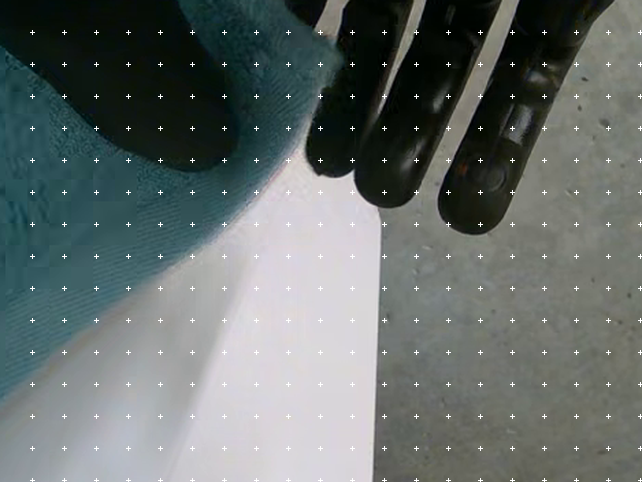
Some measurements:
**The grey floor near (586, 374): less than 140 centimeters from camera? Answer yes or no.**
Yes

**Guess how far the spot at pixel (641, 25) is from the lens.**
50.7 centimeters

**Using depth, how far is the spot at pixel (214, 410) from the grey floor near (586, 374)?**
63.9 centimeters

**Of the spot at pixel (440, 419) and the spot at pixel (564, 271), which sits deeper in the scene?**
The spot at pixel (440, 419)

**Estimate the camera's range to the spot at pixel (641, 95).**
53.9 centimeters

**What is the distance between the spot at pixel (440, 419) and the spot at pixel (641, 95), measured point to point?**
51.2 centimeters

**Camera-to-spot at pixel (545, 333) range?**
70.4 centimeters

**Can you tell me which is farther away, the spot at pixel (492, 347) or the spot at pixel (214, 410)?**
The spot at pixel (492, 347)

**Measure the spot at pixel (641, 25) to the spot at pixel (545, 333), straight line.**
37.9 centimeters

